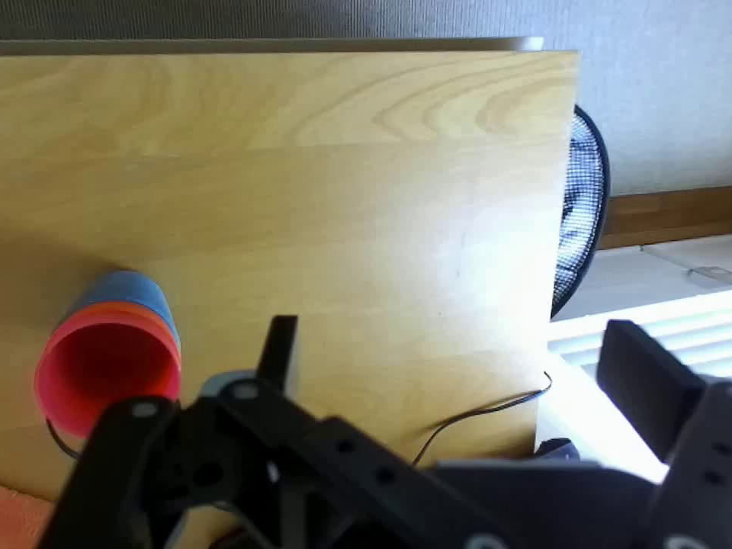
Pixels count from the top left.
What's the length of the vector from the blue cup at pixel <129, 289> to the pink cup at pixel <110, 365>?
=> 5.8 centimeters
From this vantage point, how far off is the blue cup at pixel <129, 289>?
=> 36.2 centimeters
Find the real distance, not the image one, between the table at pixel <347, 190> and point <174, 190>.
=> 13.1 centimeters
